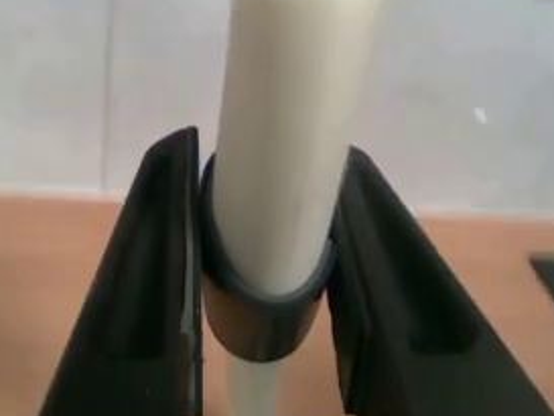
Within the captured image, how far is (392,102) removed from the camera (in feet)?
2.589

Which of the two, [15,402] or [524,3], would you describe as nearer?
[15,402]

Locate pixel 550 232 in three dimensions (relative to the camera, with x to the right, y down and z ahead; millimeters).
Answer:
(356, 31, 901)

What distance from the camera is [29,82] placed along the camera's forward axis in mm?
689

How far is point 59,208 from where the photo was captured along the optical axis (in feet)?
2.394

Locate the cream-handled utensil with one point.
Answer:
(297,80)

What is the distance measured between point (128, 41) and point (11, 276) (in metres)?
0.272

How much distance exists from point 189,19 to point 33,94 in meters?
0.194

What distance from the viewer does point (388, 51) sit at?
0.739 meters

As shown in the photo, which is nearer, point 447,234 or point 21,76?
point 21,76

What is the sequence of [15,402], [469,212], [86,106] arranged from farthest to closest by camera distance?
1. [469,212]
2. [86,106]
3. [15,402]

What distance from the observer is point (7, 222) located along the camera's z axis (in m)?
0.693

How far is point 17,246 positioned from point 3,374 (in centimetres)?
15.9

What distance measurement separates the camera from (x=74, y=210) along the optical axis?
733 millimetres

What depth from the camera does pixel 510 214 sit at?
95.4 centimetres

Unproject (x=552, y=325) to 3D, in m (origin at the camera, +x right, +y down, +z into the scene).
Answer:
(0.301, 0.129, 0.759)

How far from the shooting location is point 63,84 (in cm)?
69.8

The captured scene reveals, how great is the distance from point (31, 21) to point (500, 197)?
65.2cm
